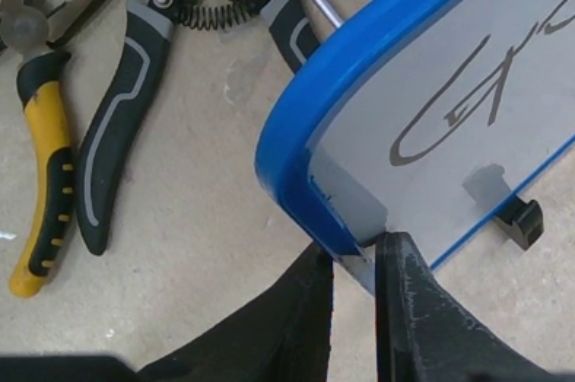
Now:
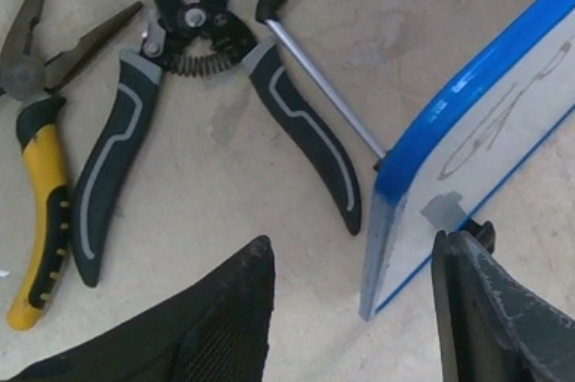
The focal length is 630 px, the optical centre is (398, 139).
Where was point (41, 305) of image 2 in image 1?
[43, 273]
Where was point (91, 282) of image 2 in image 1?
[96, 249]
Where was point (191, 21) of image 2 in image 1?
out of view
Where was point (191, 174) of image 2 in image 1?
[205, 136]
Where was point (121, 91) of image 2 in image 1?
[128, 45]
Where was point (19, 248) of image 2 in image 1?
[25, 211]
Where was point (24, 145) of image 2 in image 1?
[24, 103]
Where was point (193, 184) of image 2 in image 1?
[207, 148]
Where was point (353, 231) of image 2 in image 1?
hidden
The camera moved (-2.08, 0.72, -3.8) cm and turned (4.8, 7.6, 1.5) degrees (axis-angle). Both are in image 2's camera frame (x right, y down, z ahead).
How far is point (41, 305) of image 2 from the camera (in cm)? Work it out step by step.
Match in image 1: (43, 273)
Lens distortion: small
With the camera's turn undone = (43, 273) rotated by (-4.8, -7.6, -1.5) degrees = (-82, 356)
Disparity in x = -82 - 41 = -123 px
Pixels from centre = -82 - 398 = -480 px
Depth = (focal length × move right - pixels from centre × move ahead) / disparity = (630 × (-2.08) - (-480) × (-3.8)) / (-123) = (-1310.4 - 1824) / (-123) = -3134.4 / (-123) = 25.5 cm
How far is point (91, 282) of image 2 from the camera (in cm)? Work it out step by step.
Match in image 1: (96, 249)
Lens distortion: small
With the camera's turn undone = (96, 249) rotated by (-4.8, -7.6, -1.5) degrees = (-18, 325)
Disparity in x = -18 - 91 = -109 px
Pixels from centre = -18 - 398 = -416 px
Depth = (focal length × move right - pixels from centre × move ahead) / disparity = (630 × (-2.08) - (-416) × (-3.8)) / (-109) = (-1310.4 - 1580.8) / (-109) = -2891.2 / (-109) = 26.5 cm
